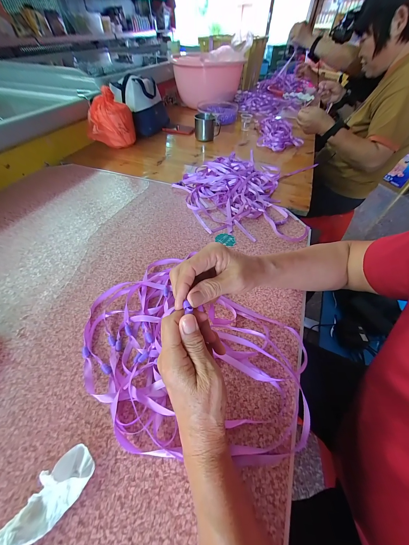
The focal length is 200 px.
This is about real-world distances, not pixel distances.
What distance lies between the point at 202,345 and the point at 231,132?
3.126 feet

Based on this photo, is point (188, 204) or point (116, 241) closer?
point (116, 241)

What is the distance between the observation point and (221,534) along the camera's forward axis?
0.149m

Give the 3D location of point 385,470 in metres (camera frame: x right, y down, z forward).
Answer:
(0.189, 0.208, 0.206)

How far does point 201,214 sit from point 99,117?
1.818 ft

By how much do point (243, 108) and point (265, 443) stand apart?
4.181 feet

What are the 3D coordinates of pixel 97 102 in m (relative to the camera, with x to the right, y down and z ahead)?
(-0.372, -0.590, 0.681)

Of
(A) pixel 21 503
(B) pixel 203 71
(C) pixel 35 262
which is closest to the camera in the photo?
(A) pixel 21 503

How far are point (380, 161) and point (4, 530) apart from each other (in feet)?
3.640

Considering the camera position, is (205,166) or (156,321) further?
(205,166)

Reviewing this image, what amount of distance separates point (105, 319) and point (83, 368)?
0.247 feet

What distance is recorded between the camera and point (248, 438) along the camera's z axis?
0.234 meters

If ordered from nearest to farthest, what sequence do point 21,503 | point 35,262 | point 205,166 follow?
point 21,503, point 35,262, point 205,166

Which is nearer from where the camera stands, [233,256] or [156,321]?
[233,256]

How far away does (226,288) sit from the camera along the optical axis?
0.722 ft

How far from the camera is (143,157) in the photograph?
703 mm

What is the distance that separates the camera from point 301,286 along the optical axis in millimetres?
334

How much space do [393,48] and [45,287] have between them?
44.87 inches

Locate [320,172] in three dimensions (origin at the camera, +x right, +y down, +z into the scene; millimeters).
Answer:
(481, -415, 817)

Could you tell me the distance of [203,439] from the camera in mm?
174

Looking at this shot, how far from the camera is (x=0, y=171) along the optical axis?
1.815ft

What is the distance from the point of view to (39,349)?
294mm

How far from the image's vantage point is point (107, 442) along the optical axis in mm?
231
